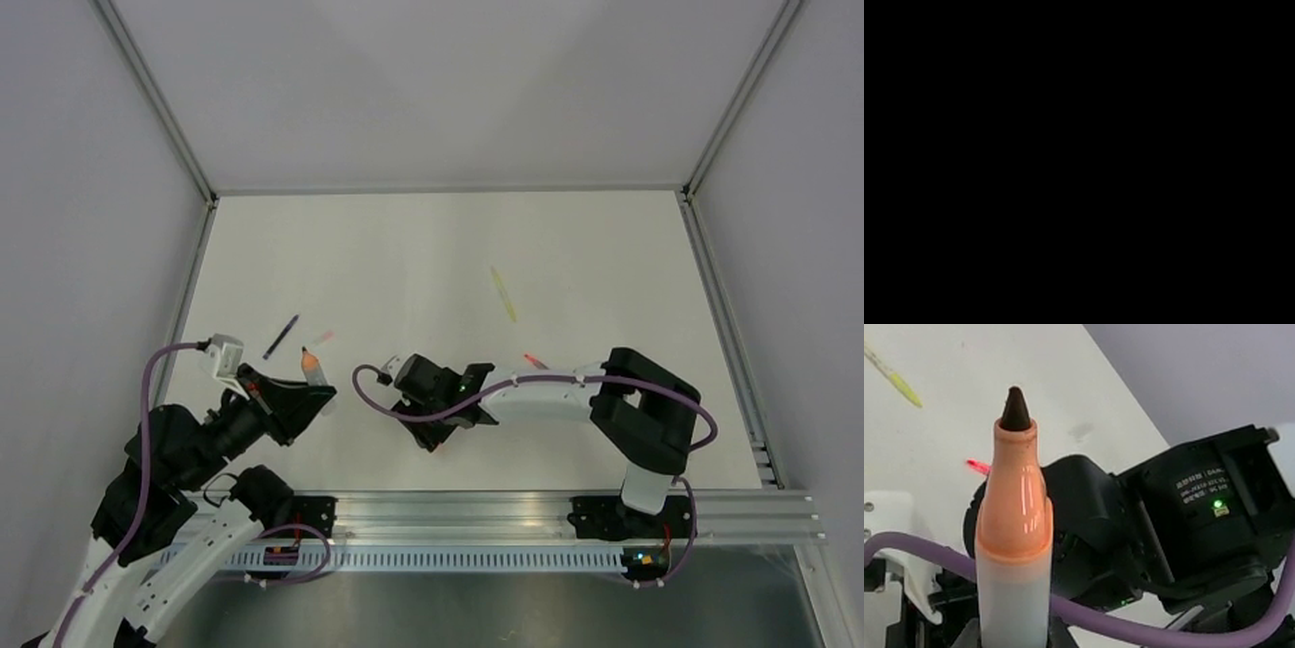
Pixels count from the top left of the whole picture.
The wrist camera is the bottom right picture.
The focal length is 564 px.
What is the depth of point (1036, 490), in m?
0.096
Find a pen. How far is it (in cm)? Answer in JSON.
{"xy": [1012, 556], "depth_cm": 9.8}
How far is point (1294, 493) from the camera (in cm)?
28.1
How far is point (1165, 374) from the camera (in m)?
0.900
